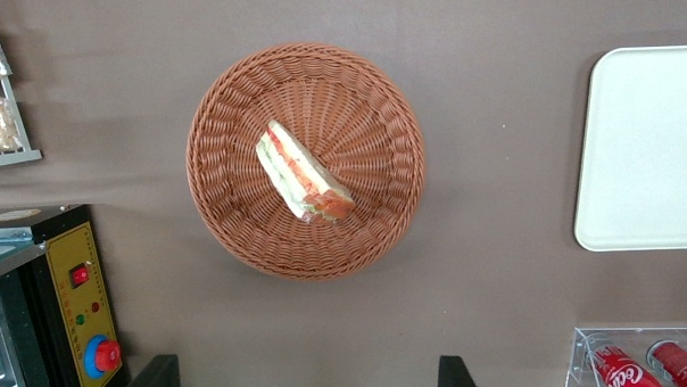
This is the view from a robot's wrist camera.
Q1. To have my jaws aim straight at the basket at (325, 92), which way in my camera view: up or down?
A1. Up.

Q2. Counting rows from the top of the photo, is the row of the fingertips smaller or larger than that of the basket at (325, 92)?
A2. Larger.

